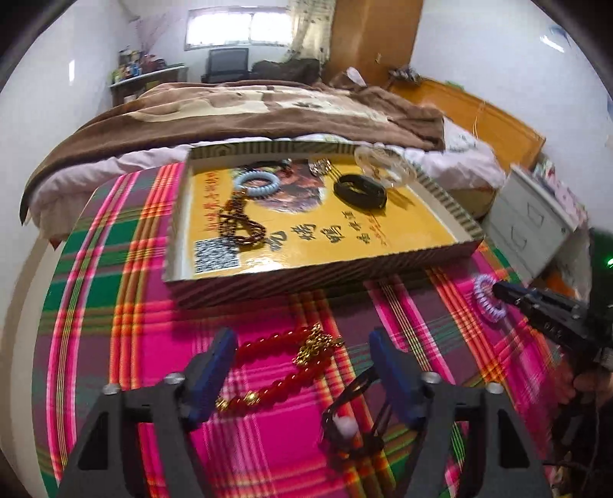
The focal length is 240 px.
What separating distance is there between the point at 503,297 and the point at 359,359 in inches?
6.98

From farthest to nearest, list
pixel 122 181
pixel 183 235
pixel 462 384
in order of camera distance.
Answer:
pixel 122 181
pixel 183 235
pixel 462 384

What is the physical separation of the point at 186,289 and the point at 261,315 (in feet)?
0.18

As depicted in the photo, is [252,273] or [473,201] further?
[473,201]

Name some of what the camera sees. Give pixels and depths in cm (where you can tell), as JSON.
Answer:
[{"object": "pale bead", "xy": [346, 427], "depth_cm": 10.8}, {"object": "red bead bracelet", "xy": [268, 345]}]

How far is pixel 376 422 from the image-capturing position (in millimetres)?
121

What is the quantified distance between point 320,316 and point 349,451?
9.8cm

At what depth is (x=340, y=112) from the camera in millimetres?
874

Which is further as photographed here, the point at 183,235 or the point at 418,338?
the point at 183,235

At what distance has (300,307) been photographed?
0.17m

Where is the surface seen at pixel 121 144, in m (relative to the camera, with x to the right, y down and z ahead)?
(-0.452, -0.307, 0.390)

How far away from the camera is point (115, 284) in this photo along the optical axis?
156 millimetres

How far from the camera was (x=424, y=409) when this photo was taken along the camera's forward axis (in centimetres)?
6.0

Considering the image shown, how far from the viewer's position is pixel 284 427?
0.377 ft

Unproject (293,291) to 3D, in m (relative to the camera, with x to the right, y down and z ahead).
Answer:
(-0.007, 0.018, 0.175)

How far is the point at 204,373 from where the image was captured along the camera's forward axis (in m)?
0.07

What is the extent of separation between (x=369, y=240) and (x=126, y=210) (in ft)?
0.92

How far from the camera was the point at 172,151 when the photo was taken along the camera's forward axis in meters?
0.43
